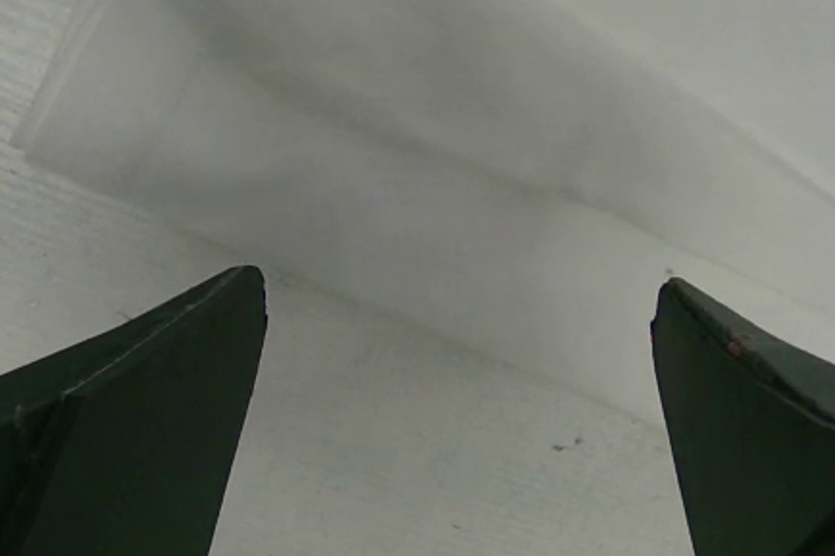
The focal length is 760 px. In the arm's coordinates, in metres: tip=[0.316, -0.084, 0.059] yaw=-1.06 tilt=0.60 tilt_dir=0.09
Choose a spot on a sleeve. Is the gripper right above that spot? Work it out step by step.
Sleeve: pixel (353, 102)
Where the gripper would land: (413, 210)
Gap right in the image ≈ -0.014 m
Gap up in the image ≈ 0.028 m
Image right, in the arm's axes = (cos(yaw), sin(yaw)) = (cos(-1.06), sin(-1.06)) = (0.489, -0.872)
Image up, in the arm's axes = (-sin(yaw), cos(yaw)) = (0.872, 0.489)
Move = gap right × image right + gap up × image up = -0.014 × (0.489, -0.872) + 0.028 × (0.872, 0.489) = (0.018, 0.026) m
New position = tip + move = (0.316, -0.084) + (0.018, 0.026) = (0.334, -0.058) m
Distance to move = √(0.018² + 0.026²) = 0.032 m
Lined up (within 0.02 m)? 0.032 ≥ 0.02, so no
